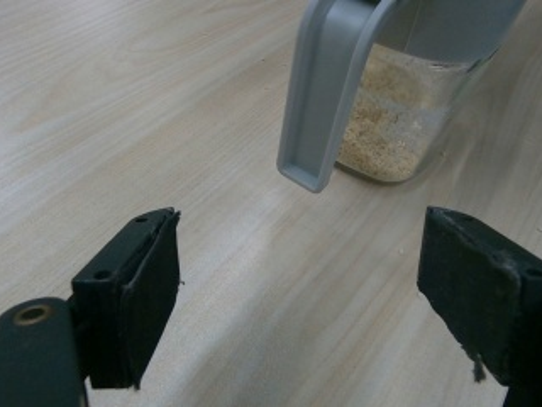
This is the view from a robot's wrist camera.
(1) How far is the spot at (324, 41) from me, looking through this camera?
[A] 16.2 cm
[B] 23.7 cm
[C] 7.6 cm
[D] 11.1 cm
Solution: D
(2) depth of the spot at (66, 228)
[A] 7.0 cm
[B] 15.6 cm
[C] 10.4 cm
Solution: B
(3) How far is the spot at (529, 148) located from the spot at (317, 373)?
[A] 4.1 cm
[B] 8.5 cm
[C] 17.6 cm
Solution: C
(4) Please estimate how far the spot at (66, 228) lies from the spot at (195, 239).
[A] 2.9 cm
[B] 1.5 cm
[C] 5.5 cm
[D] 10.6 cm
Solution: C
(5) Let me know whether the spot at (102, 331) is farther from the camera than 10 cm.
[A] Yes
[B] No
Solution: B
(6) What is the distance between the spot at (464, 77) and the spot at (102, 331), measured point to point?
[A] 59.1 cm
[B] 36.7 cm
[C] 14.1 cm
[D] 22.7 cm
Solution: C
